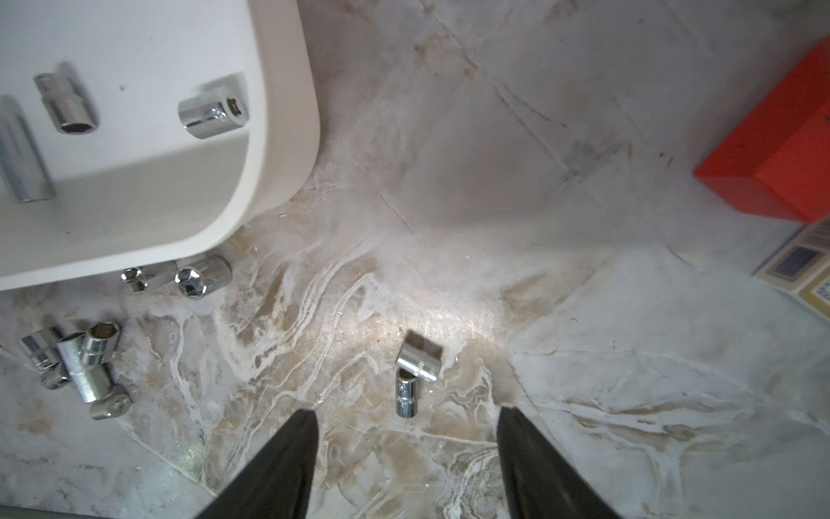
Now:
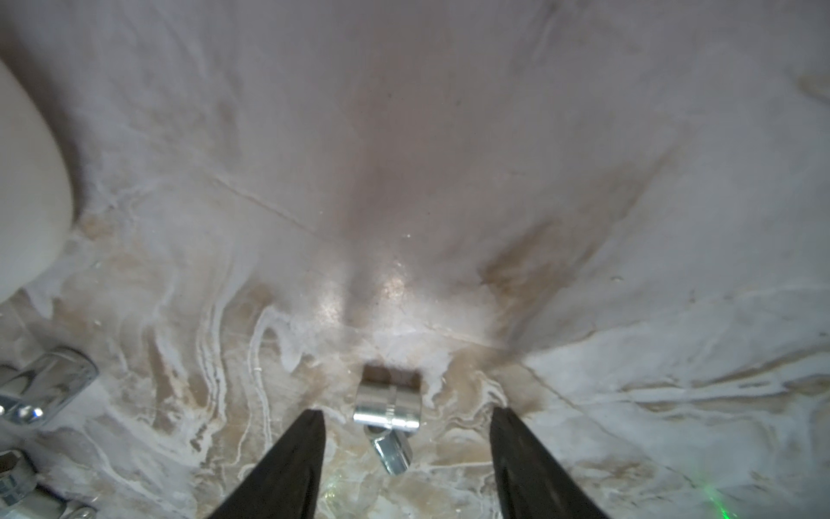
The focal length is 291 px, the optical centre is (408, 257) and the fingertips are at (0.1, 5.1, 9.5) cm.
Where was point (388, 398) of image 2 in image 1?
[421, 357]
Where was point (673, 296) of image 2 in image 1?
[603, 341]
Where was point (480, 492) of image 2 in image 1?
[449, 470]
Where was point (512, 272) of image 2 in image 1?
[518, 297]
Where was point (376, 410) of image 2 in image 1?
[412, 361]
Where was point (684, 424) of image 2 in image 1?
[602, 443]
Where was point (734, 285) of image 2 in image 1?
[637, 345]
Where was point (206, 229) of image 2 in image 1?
[360, 217]
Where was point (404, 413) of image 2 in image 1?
[429, 369]
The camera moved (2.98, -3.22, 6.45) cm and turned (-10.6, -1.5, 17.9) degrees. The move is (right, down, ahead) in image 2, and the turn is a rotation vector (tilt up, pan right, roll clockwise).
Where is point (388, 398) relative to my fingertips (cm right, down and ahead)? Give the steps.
Match in image 1: (421, 357)
Lens distortion: small
Corrected for the turn = (421, 357) rotated by (10.6, 1.5, -17.9) degrees = (449, 291)
Parallax in y = 291 − 398 = -107 px
Pixels from centre = 291 − 257 = 34 px
Depth = (focal length × move down − pixels from centre × move ahead) ÷ parallax = (291 × (-3.22) − 34 × 6.45) ÷ (-107) = (-937.02 − 219.3) ÷ (-107) = -1156.32 ÷ (-107) = 10.8 cm
Right of the camera ≈ -0.7 cm
Down from the camera ≈ 4.9 cm
From the fingertips = (right, down, depth) − fingertips = (-0.7, 4.9, 10.8) − (0.1, 5.1, 9.5) = (-0.8, -0.2, 1.3) cm
Between the fingers? maybe
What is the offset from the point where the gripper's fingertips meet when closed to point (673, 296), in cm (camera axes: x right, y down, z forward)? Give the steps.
Match in image 1: (603, 341)
Lens distortion: small, but non-square pixels can throw off triangulation
Estimated depth ≈ 8.8 cm
Right of the camera = (x − centre x) × depth ÷ focal length = (673 − 408) × 8.8 ÷ 291 = 8.0 cm
Down from the camera = (y − centre y) × depth ÷ focal length = (296 − 257) × 8.8 ÷ 291 = 1.2 cm
From the fingertips = (right, down, depth) − fingertips = (8.0, 1.2, 8.8) − (0.1, 5.1, 9.5) = (7.9, -3.9, -0.7) cm
Between the fingers? no
